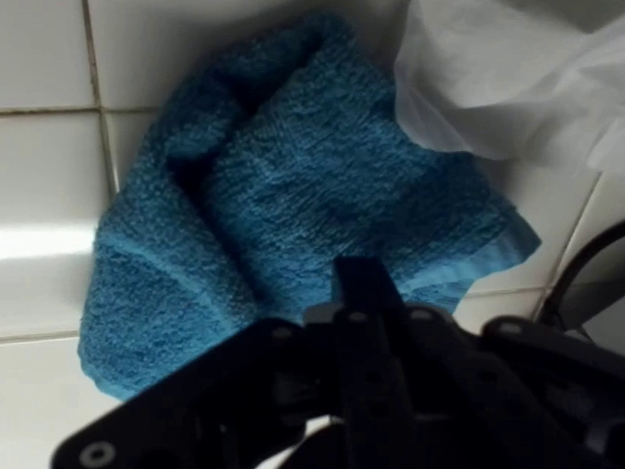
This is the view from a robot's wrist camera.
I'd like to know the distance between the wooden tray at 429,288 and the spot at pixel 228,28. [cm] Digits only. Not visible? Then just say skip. skip
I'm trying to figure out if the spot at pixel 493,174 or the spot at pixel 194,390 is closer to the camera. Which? spot at pixel 194,390
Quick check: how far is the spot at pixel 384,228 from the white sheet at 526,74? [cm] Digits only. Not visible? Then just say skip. 7.2
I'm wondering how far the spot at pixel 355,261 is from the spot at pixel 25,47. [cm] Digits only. 12.8
